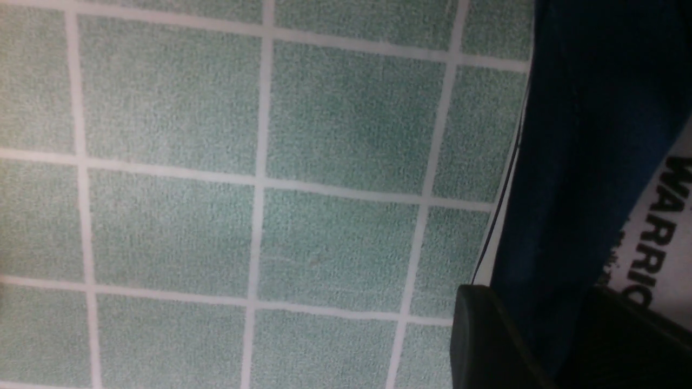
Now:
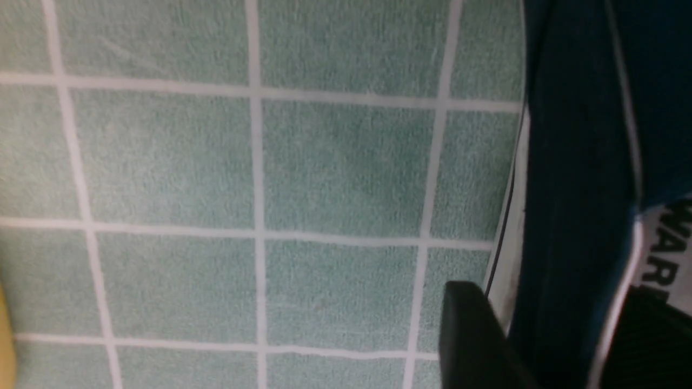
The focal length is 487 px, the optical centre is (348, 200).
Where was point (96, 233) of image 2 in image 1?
[89, 170]
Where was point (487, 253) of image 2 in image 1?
[487, 214]
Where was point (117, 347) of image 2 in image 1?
[97, 294]
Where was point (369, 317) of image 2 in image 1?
[363, 276]
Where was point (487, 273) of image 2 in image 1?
[485, 234]
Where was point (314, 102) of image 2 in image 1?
[327, 46]
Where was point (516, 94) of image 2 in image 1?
[524, 53]
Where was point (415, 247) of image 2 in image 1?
[416, 205]
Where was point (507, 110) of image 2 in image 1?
[515, 69]
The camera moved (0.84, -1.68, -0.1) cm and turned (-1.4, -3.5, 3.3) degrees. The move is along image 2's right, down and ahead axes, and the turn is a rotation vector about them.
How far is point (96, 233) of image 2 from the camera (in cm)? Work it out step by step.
Same point in image 1: (89, 170)
Lens distortion: small
With the camera's turn undone = (89, 170) rotated by (1.4, 3.5, -3.3) degrees = (124, 173)
Parallax in y = 173 − 233 = -60 px
Pixels from centre = 173 − 200 = -27 px
Depth = (focal length × move down − pixels from centre × move ahead) / parallax = (487 × (-1.68) − (-27) × (-0.1)) / (-60) = (-818.16 − 2.7) / (-60) = -820.86 / (-60) = 13.7 cm
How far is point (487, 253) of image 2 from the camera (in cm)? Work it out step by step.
Same point in image 1: (487, 214)
Lens distortion: small
With the camera's turn undone = (487, 214) rotated by (1.4, 3.5, -3.3) degrees = (520, 193)
Parallax in y = 193 − 253 = -60 px
Pixels from centre = 193 − 200 = -7 px
Depth = (focal length × move down − pixels from centre × move ahead) / parallax = (487 × (-1.68) − (-7) × (-0.1)) / (-60) = (-818.16 − 0.7) / (-60) = -818.86 / (-60) = 13.6 cm
